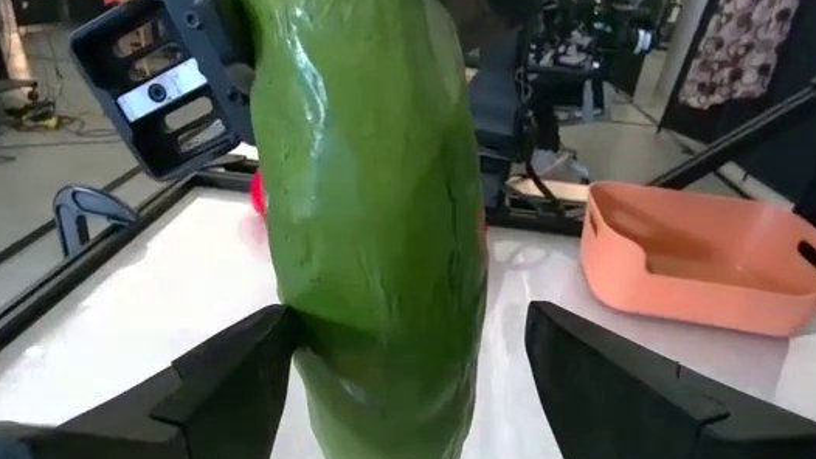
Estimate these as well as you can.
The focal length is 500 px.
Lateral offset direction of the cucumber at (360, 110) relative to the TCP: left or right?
left
